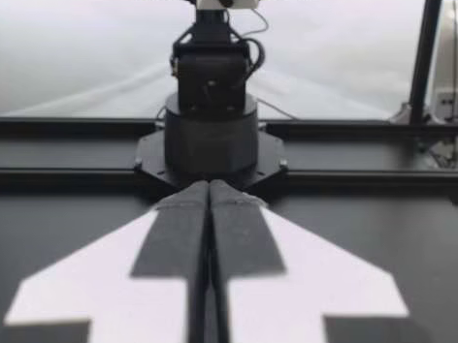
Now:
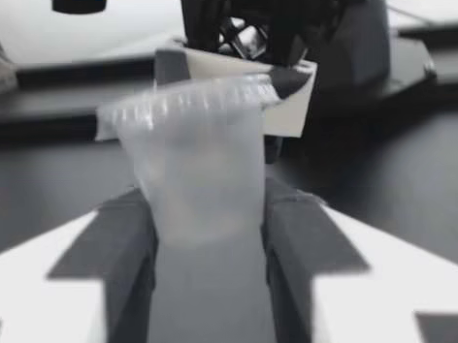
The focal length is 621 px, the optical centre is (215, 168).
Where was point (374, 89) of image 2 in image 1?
[245, 177]
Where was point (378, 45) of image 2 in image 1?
[250, 145]
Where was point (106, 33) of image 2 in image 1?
[33, 91]
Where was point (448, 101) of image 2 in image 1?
[294, 188]
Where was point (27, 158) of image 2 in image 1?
out of view
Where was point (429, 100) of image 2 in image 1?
[281, 186]
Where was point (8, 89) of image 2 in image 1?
out of view
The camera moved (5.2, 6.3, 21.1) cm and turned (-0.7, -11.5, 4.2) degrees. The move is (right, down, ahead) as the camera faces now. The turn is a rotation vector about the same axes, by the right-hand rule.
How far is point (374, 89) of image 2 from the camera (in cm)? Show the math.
In image 1: (245, 177)
Lens distortion: small
With the camera's turn undone = (245, 177) rotated by (0.7, 11.5, -4.2) degrees = (373, 163)
Parallax in y = 163 - 89 = 74 px
Pixels from centre = 163 - 168 = -5 px
Depth = (focal length * move down - pixels from centre * move ahead) / parallax = (621 * 6.3 - (-5) * 21.1) / 74 = (3912.3 - (-105.5)) / 74 = 4017.8 / 74 = 54.3 cm
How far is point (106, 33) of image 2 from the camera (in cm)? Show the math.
In image 1: (33, 91)
Lens distortion: small
With the camera's turn undone = (33, 91) rotated by (0.7, 11.5, -4.2) degrees = (157, 95)
Parallax in y = 95 - 33 = 62 px
Pixels from centre = 95 - 168 = -73 px
Depth = (focal length * move down - pixels from centre * move ahead) / parallax = (621 * 6.3 - (-73) * 21.1) / 62 = (3912.3 - (-1540.3)) / 62 = 5452.6 / 62 = 87.9 cm
